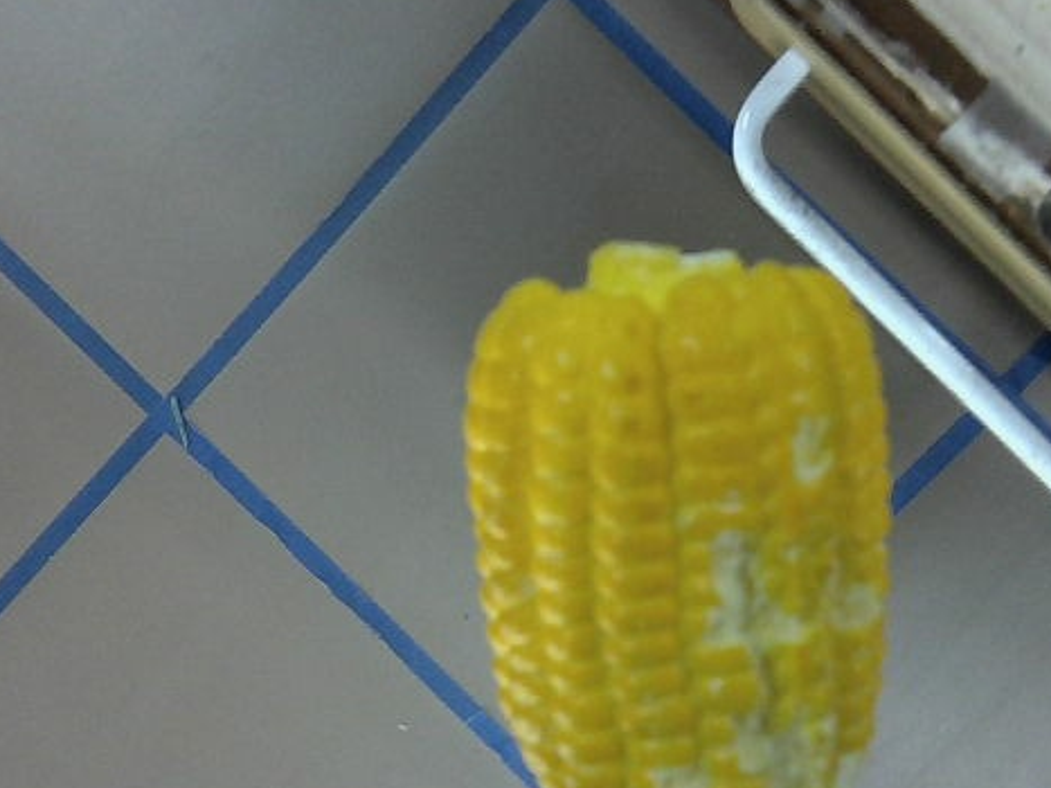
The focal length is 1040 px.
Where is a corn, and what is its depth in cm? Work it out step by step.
Pixel: (676, 444)
Endpoints: (487, 615), (883, 609)
Span in pixels = sqrt((883 - 487)**2 + (615 - 609)**2) = 396 px
True span ~ 4.6 cm
Depth = focal length * true span / span in pixels = 1040 * 4.6 / 396 = 12.1 cm
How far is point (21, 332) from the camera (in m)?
0.441
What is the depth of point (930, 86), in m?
0.227
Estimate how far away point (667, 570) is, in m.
0.112
